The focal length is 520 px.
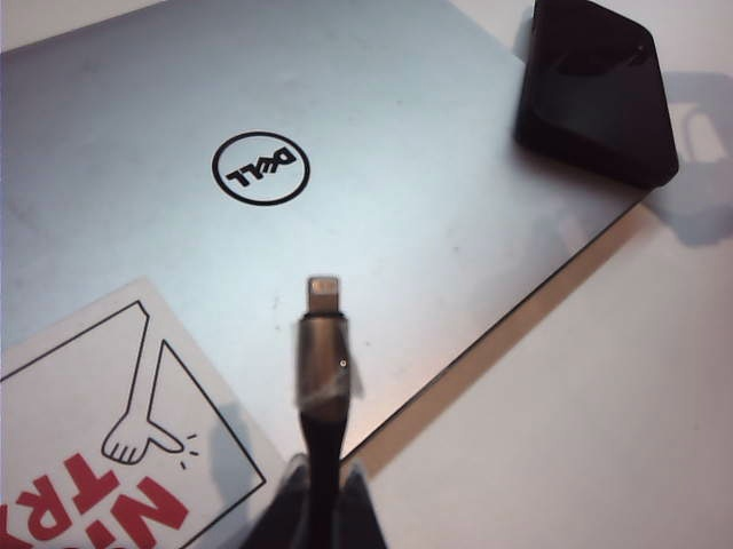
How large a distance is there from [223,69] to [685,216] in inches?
9.76

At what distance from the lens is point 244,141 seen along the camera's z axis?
22.8 cm

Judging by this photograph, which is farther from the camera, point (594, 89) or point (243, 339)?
point (594, 89)

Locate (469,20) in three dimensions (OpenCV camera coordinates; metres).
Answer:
(0.054, -0.148, 0.302)

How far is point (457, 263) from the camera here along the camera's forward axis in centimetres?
21.6

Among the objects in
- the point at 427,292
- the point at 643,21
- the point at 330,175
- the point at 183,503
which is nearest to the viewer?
the point at 183,503

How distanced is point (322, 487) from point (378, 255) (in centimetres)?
12.8

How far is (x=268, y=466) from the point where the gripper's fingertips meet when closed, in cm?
7.7

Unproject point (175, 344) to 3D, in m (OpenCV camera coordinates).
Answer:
(-0.068, 0.024, 0.178)

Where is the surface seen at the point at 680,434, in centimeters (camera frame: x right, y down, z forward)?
(12.5, 6.5, 21.5)

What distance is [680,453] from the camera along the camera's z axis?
0.210 meters

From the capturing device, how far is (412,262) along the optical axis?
0.212 meters

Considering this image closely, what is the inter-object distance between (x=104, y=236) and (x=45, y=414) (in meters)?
0.067

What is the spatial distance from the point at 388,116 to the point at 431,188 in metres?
0.046

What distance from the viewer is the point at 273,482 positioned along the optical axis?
0.532 feet

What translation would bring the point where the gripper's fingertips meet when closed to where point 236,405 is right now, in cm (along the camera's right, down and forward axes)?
(-3.7, 0.5, 7.7)

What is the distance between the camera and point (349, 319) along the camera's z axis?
0.195m

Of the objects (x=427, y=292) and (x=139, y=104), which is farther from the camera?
(x=139, y=104)

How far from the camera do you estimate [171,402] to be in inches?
6.64

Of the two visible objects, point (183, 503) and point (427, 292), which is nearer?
point (183, 503)

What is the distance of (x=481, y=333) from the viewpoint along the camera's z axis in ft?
0.662

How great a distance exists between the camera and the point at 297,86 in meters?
0.251

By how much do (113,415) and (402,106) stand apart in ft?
0.604

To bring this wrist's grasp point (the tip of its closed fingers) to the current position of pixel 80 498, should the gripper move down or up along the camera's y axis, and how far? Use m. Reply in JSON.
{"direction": "down", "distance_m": 0.026}

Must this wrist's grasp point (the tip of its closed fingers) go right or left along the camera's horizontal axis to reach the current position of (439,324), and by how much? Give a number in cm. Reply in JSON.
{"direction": "right", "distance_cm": 3.4}

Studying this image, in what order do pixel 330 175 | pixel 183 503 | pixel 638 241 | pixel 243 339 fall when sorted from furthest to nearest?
pixel 638 241
pixel 330 175
pixel 243 339
pixel 183 503

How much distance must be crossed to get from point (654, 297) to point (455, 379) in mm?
111
